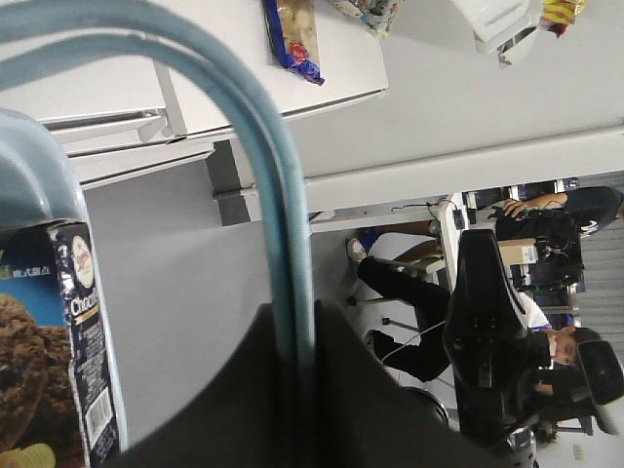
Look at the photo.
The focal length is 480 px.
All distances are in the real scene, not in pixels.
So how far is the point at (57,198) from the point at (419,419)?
I get 23.7 cm.
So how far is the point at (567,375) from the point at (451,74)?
I get 103.8 cm.
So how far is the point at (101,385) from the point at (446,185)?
I get 122.7 cm.
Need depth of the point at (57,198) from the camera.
Roughly 25.2 cm.
